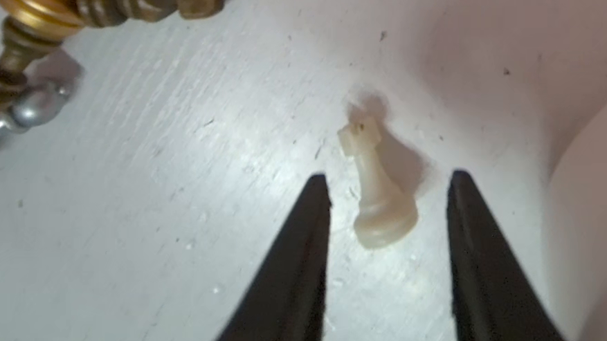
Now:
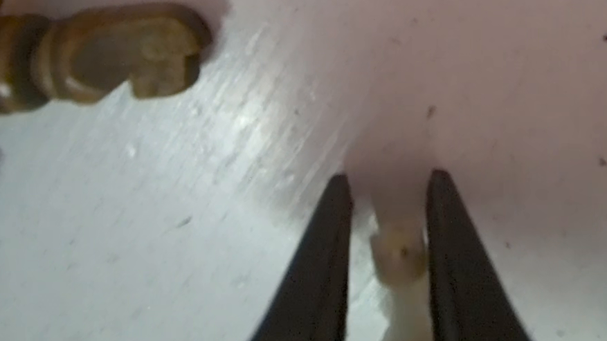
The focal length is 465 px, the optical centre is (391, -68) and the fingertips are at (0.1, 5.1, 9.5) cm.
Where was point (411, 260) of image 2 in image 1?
[366, 132]
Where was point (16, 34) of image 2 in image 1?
out of view
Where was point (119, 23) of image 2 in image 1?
out of view
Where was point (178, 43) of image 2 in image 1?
out of view
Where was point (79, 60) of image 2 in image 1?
out of view
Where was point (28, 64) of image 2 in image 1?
out of view
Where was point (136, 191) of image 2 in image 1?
[176, 98]
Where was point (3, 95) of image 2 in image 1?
[98, 11]
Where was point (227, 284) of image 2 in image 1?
[237, 172]
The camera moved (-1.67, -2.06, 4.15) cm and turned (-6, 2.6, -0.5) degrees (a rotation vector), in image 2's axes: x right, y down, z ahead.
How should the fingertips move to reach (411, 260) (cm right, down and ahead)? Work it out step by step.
Same point in image 1: (366, 132)
Lens distortion: small
Corrected for the turn = (366, 132) rotated by (6, -2.6, 0.5) degrees = (345, 77)
Disparity in y = 77 − 260 = -183 px
Pixels from centre = 77 − (-68) = 145 px
Depth = (focal length × move down − pixels from centre × move ahead) / disparity = (465 × (-2.06) − 145 × 4.15) / (-183) = (-957.9 − 601.75) / (-183) = -1559.65 / (-183) = 8.5 cm
Right of the camera ≈ 0.4 cm
Down from the camera ≈ 5.6 cm
From the fingertips = (right, down, depth) − fingertips = (0.4, 5.6, 8.5) − (0.1, 5.1, 9.5) = (0.3, 0.5, -1.0) cm
Between the fingers? yes
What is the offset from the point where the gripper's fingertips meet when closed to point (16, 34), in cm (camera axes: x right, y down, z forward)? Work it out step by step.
Same point in image 1: out of view, so can't triangulate
Estimated depth ≈ 8.4 cm
Right of the camera = (x − centre x) × depth / focal length = (16 − 391) × 8.4 / 465 = -6.8 cm
Down from the camera = (y − centre y) × depth / focal length = (34 − (-68)) × 8.4 / 465 = 1.8 cm
From the fingertips = (right, down, depth) − fingertips = (-6.8, 1.8, 8.4) − (0.1, 5.1, 9.5) = (-6.9, -3.3, -1.1) cm
Between the fingers? no
